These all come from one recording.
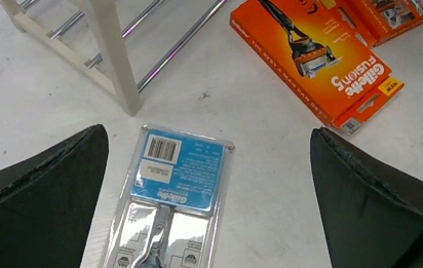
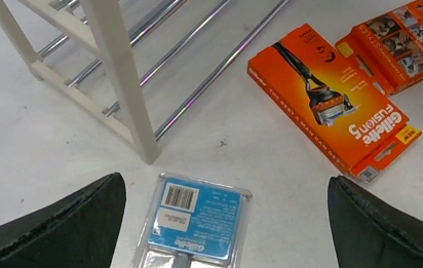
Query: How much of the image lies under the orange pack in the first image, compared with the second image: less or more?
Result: more
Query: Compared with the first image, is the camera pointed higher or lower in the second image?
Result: higher
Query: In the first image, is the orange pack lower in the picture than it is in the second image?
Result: no
